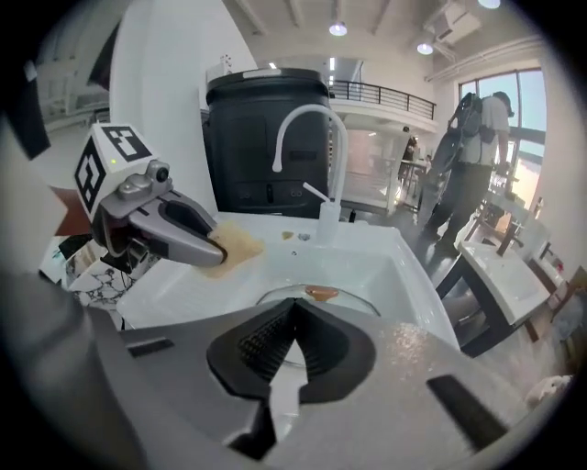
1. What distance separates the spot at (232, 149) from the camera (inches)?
It's about 19.0 in away.
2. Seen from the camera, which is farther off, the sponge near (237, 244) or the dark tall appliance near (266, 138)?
The dark tall appliance is the farther one.
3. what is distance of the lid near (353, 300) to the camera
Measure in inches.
15.4 in.
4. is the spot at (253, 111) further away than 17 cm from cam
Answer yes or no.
yes
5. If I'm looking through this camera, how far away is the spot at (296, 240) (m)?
Looks like 0.419 m.
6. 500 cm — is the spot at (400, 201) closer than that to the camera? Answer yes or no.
yes
